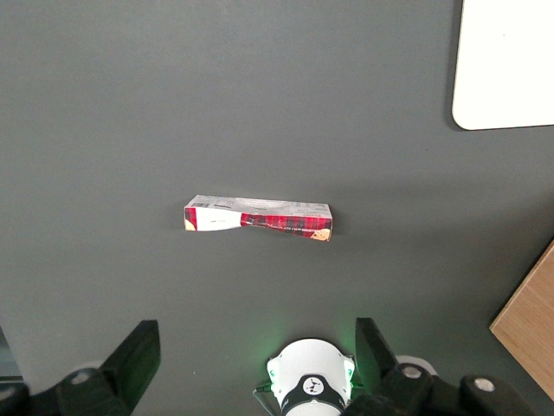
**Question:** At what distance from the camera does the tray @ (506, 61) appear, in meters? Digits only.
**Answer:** 0.503

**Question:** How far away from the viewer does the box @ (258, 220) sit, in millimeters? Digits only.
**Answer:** 529

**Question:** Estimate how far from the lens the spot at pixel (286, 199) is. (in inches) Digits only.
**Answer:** 23.7

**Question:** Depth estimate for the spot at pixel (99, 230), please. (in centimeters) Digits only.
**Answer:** 63.8

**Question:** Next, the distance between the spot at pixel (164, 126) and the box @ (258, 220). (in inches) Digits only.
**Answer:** 8.9

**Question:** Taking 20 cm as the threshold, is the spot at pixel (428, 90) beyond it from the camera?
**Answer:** yes

